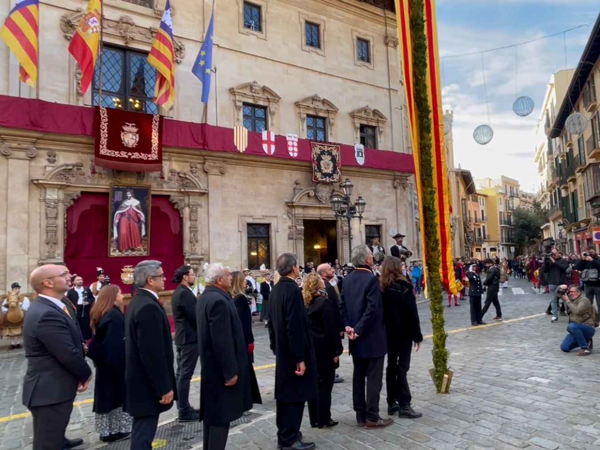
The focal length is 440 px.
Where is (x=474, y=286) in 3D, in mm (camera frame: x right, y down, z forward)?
(4560, 1606, 11122)

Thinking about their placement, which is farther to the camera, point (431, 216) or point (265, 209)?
point (265, 209)

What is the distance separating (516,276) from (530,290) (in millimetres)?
19875

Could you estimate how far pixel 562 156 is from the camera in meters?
37.8

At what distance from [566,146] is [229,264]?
32.7 m

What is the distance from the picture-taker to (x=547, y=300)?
1663 cm

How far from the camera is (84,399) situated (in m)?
6.97

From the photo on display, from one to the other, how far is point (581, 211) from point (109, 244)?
106 feet

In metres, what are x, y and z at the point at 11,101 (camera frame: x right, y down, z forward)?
(-8.61, -3.70, 13.99)

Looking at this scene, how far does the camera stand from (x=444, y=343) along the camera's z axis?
5.84 metres

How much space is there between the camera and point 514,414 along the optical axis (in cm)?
484

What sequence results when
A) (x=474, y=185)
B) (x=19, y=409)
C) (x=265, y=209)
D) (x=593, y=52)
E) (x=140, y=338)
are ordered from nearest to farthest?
(x=140, y=338) < (x=19, y=409) < (x=265, y=209) < (x=593, y=52) < (x=474, y=185)

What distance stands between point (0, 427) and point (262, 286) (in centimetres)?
919

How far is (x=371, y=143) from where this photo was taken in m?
23.1

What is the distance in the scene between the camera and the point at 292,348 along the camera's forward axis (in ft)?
14.4

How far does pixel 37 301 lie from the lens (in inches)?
152

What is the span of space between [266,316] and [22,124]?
9736 mm

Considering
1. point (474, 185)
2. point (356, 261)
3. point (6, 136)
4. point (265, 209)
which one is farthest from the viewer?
point (474, 185)

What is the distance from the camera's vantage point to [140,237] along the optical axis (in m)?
15.7

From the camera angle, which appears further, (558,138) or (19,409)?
(558,138)

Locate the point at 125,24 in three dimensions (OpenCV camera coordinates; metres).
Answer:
(-6.42, -7.42, 16.85)

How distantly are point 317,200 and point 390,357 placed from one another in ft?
50.0
